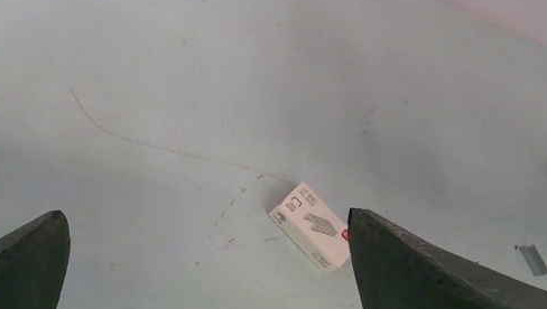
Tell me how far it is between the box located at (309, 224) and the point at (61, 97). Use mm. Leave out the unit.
177

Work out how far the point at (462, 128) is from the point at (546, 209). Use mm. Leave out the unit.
109

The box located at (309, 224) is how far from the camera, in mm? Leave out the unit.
310

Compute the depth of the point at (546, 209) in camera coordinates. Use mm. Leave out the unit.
495

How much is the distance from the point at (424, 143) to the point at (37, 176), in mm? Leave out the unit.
338

